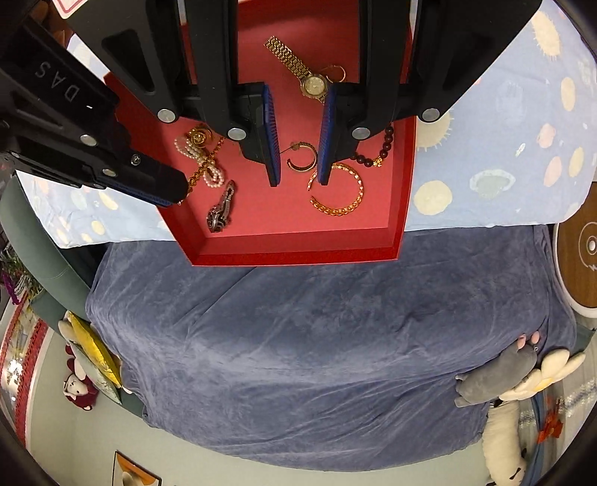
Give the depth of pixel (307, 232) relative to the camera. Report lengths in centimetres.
27.1 centimeters
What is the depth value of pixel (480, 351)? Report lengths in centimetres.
53.2 centimeters
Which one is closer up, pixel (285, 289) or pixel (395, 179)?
Pixel (395, 179)
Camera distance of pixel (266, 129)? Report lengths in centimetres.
8.0 centimeters
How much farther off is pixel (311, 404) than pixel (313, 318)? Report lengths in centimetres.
14.0 centimeters
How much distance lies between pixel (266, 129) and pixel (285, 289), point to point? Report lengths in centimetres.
64.2 centimeters
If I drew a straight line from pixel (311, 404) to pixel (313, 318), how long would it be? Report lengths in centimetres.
48.6 centimeters
